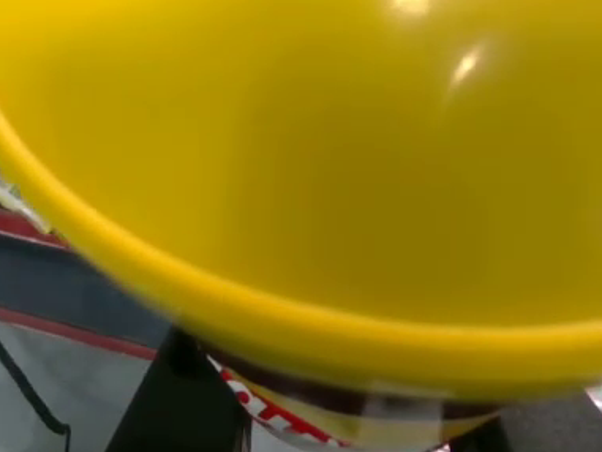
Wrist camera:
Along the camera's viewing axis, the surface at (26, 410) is 108.5 cm out.
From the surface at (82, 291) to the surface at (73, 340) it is 13.0 cm.
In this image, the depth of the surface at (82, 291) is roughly 111.4 cm.
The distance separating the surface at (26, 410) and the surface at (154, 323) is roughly 33.2 cm.
